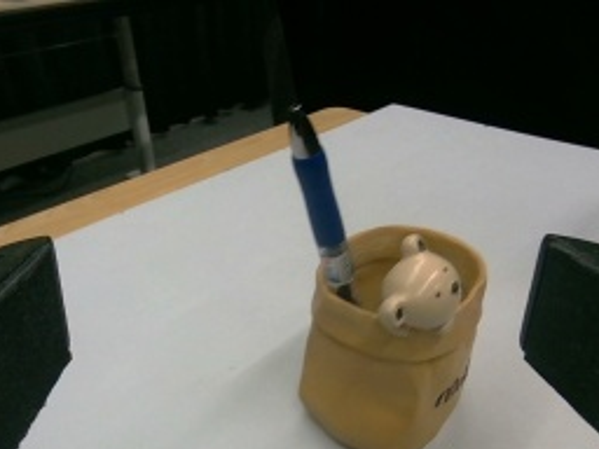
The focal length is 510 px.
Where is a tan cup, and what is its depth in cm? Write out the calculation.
Location: (382, 380)
Endpoints: (312, 328), (469, 355)
Apparent size = sqrt((469 - 312)^2 + (355 - 328)^2) = 159 px
Real size ≈ 6.6 cm
Distance from the camera = focal length * real size / apparent size = 510 * 6.6 / 159 = 21.2 cm
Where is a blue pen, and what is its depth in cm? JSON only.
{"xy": [310, 164], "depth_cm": 16.7}
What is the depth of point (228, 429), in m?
0.249
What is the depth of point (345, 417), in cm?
22.3
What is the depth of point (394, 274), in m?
0.182
